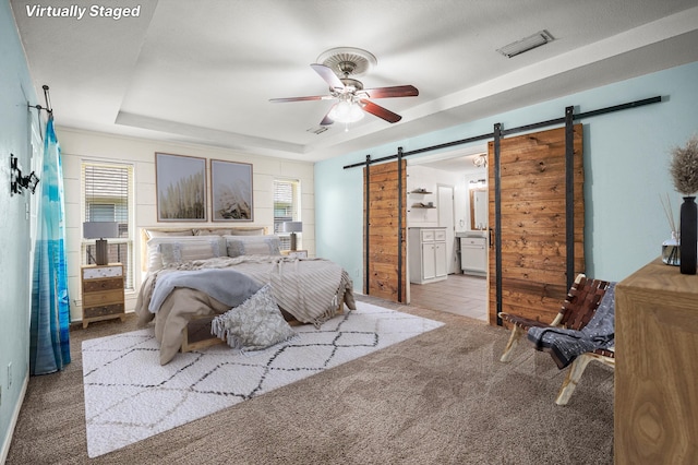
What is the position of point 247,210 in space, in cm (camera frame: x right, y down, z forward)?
(-182, -40, 599)

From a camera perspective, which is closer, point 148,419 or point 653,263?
point 653,263

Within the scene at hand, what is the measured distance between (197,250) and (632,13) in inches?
199

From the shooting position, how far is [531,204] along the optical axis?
3.72 meters

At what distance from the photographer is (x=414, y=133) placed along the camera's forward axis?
16.1 ft

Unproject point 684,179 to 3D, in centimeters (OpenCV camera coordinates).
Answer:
(126, -20, 125)

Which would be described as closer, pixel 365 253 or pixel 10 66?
pixel 10 66

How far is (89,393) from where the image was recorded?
2441 millimetres

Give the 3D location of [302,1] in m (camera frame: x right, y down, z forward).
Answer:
(-0.31, -1.53, 2.23)

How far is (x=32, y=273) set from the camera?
9.04ft

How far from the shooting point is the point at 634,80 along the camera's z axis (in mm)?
3100

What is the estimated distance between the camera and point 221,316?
3.25 m

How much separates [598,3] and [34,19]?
3.75m

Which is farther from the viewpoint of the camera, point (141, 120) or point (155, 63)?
point (141, 120)

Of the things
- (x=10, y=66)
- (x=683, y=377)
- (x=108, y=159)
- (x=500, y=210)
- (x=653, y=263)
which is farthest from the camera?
(x=108, y=159)

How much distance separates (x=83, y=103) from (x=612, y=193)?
546 centimetres

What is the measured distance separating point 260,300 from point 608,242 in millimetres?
3493

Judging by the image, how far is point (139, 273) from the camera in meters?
4.91

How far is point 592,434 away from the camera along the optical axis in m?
1.89

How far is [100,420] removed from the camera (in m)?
2.09

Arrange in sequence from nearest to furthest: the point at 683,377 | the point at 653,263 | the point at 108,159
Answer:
the point at 683,377
the point at 653,263
the point at 108,159

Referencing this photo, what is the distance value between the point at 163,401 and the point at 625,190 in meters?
4.27

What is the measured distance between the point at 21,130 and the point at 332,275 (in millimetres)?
3117
